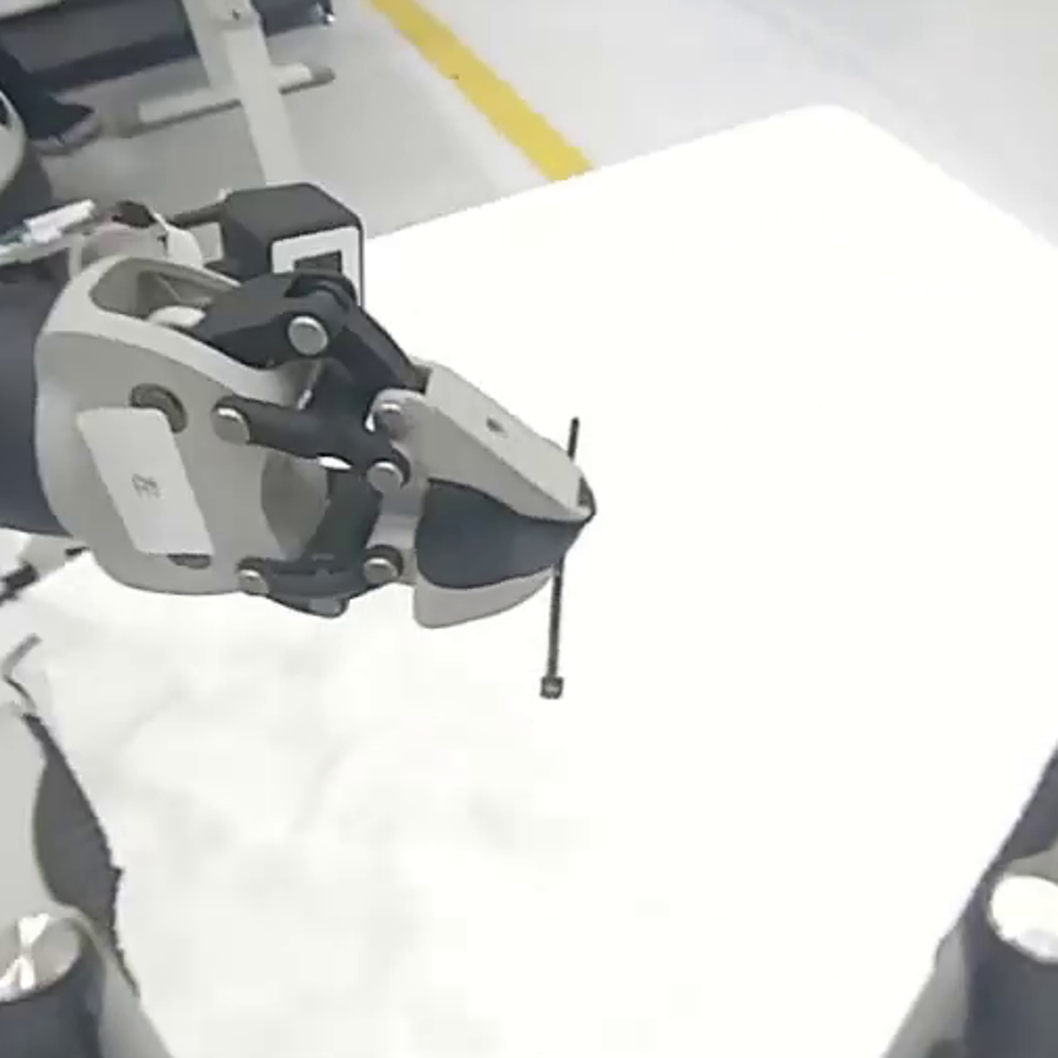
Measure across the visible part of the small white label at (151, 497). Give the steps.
True span ~ 3.6 cm
Opposite edges: (117, 410), (174, 554)
Apparent span = sqrt((174 - 117)**2 + (554 - 410)**2) = 155 px
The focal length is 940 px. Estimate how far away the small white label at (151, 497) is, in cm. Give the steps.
Depth = focal length * true span / apparent span = 940 * 3.6 / 155 = 21.8 cm
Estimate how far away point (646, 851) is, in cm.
35.2
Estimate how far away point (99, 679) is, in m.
0.409
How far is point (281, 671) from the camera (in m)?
0.405
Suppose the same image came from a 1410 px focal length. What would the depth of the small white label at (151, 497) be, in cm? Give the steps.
Depth = focal length * true span / apparent span = 1410 * 3.6 / 155 = 32.7 cm
